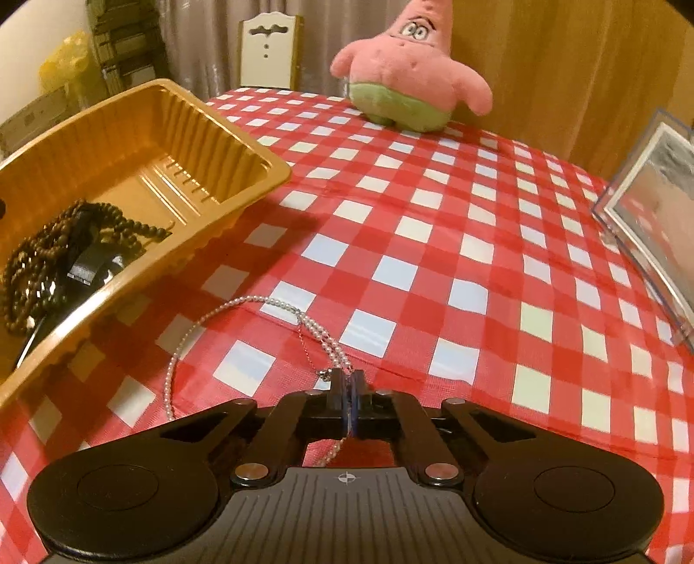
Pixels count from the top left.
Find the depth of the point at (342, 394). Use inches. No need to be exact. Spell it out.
Four inches.
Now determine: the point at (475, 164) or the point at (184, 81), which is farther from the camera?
The point at (184, 81).
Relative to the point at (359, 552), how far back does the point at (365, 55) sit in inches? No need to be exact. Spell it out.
Twelve inches.
